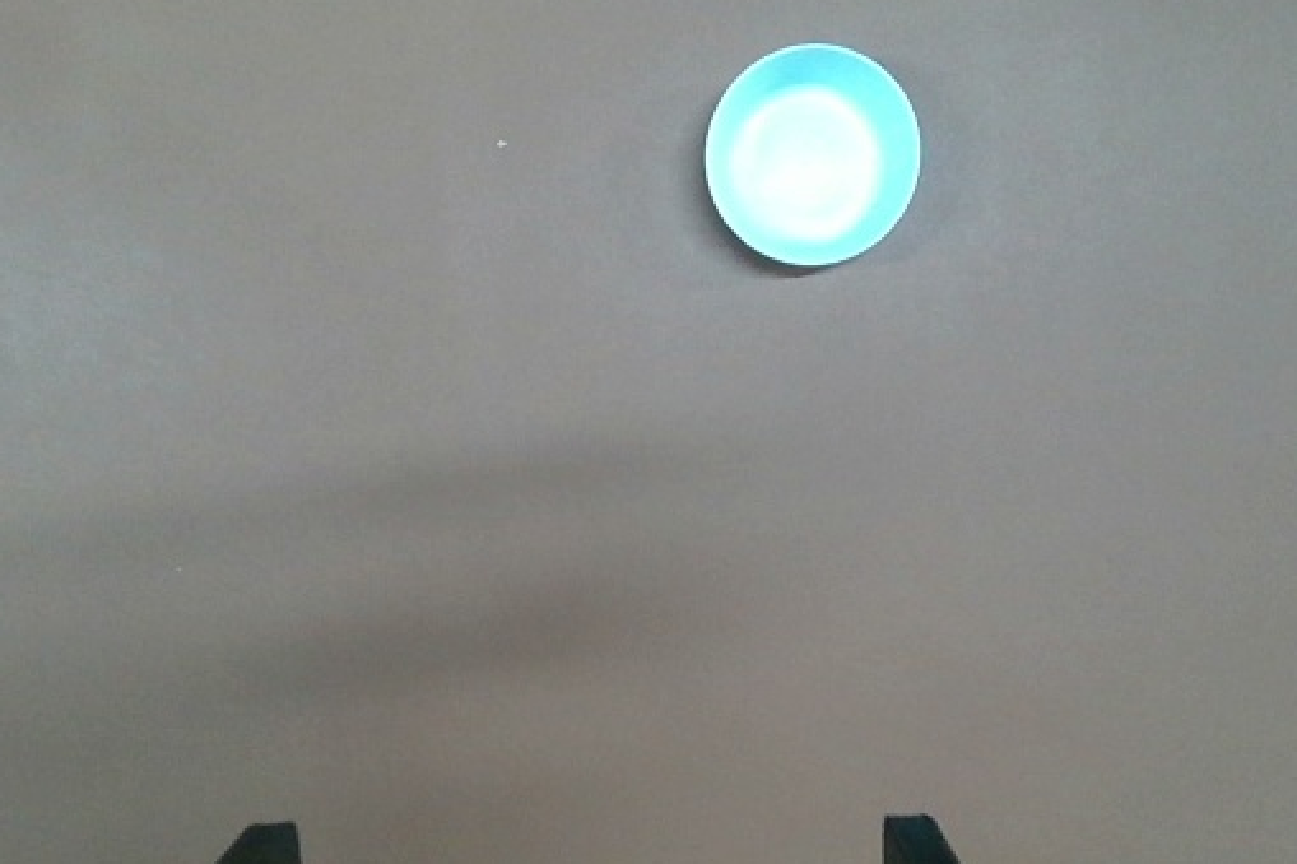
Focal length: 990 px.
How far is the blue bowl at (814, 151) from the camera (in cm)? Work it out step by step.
True size ≈ 12.2 cm
Edge pixels: (764, 252), (862, 56)
Size in pixels = √((862 − 764)² + (252 − 56)²) = 219 px
Depth = focal length × true size / size in pixels = 990 × 12.2 / 219 = 55.2 cm
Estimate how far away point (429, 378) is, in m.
0.623
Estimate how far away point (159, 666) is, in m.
0.666
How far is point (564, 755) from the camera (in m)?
0.666
